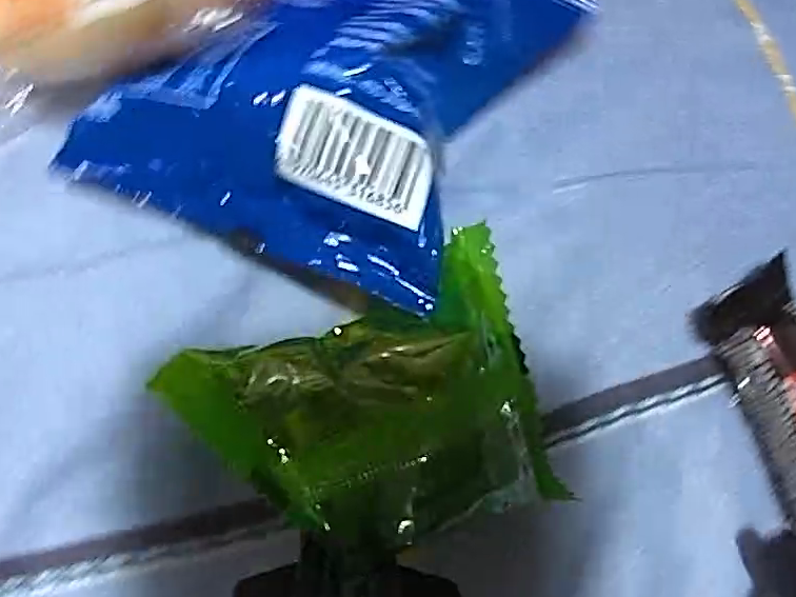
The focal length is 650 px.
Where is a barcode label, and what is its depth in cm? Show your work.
Location: (341, 153)
Edge pixels: (281, 126), (431, 186)
Size in the image = √((431 - 281)² + (186 - 126)²) = 162 px
True size ≈ 3.1 cm
Distance from the camera = focal length · true size / size in the image = 650 · 3.1 / 162 = 12.4 cm
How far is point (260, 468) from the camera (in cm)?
9.9
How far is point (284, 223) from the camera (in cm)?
12.3
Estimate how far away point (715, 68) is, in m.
0.157
